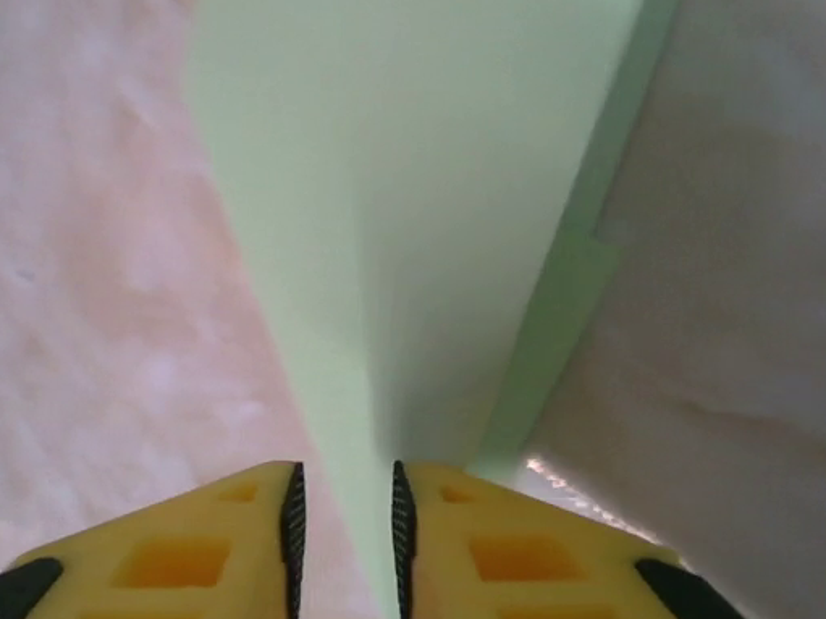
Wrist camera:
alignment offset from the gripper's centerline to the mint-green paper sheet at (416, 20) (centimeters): right 1.2 / up 6.1
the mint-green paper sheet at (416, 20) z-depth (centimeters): 11.1
